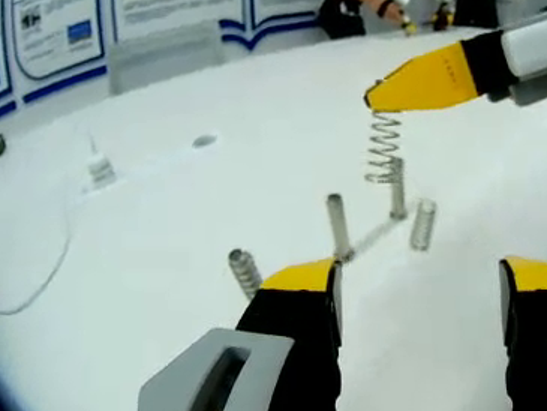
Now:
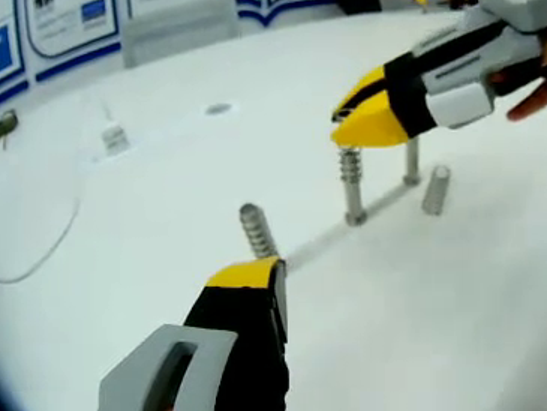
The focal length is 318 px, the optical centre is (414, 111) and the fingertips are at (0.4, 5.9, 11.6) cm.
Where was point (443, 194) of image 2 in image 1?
[430, 228]
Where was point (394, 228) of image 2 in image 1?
[383, 265]
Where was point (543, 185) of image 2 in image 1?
[531, 214]
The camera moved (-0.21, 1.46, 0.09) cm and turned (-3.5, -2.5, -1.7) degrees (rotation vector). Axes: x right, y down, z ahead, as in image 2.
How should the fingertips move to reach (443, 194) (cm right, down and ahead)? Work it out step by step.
Match in image 1: (430, 228)
Lens distortion: too large to triangulate
Depth by eye ≈ 25.4 cm
Right of the camera ≈ 2.4 cm
Down from the camera ≈ 6.8 cm
Offset = (right, down, depth) − fingertips = (2.4, 6.8, 25.4) − (0.4, 5.9, 11.6) = (2.0, 0.9, 13.8) cm
Between the fingers? no
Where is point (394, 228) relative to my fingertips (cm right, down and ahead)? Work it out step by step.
Match in image 1: (383, 265)
Lens distortion: too large to triangulate
Depth by eye ≈ 22.7 cm
Right of the camera ≈ -1.5 cm
Down from the camera ≈ 8.8 cm
Offset = (right, down, depth) − fingertips = (-1.5, 8.8, 22.7) − (0.4, 5.9, 11.6) = (-1.9, 2.9, 11.1) cm
Between the fingers? no
